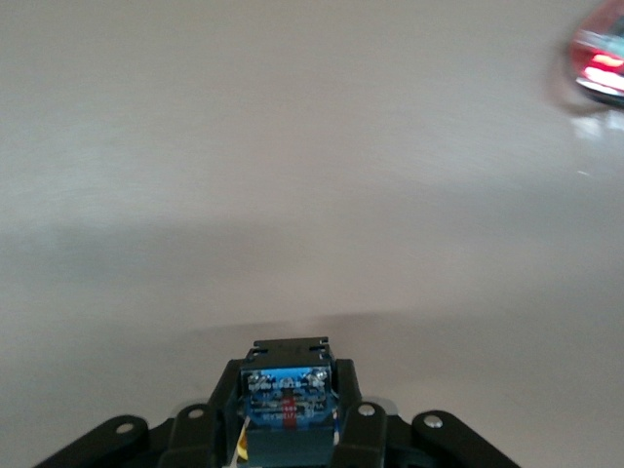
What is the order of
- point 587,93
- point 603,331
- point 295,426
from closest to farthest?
point 295,426, point 587,93, point 603,331

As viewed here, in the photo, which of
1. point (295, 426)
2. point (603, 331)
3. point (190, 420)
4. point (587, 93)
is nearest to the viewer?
point (190, 420)

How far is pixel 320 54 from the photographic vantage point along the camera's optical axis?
0.620ft

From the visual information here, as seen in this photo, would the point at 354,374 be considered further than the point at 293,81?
No

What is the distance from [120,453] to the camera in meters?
0.10

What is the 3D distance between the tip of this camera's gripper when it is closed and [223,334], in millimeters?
58

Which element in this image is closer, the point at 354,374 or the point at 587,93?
the point at 354,374

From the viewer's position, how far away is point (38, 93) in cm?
19.0

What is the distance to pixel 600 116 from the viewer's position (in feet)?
0.63

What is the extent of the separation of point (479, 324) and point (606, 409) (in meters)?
0.09

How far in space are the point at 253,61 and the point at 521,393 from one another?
0.755 feet

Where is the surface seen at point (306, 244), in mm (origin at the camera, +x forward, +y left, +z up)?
(200, 4, -3)

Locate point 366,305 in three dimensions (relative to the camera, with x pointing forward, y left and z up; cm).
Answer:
(20.4, -2.8, -3.6)

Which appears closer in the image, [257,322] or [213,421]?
[213,421]

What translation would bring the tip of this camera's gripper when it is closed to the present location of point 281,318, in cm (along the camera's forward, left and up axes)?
(4.1, 0.8, 1.9)

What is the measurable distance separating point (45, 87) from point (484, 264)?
0.805 ft

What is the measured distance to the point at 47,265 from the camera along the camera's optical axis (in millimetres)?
201

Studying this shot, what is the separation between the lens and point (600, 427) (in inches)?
8.38

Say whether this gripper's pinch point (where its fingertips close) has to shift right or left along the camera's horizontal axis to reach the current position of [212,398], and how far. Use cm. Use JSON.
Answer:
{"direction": "left", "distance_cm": 2.5}

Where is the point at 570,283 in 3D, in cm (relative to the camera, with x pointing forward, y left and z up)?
(20.3, -13.9, -2.4)

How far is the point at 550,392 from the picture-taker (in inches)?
8.28

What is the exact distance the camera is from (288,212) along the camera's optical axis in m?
0.20

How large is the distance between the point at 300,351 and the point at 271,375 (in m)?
0.02

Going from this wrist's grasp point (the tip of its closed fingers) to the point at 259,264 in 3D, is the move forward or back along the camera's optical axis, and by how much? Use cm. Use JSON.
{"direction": "forward", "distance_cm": 3.7}

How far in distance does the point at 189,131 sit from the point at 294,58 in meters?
0.07

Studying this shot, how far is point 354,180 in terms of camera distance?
19.7cm

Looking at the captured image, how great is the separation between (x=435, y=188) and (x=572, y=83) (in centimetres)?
8.7
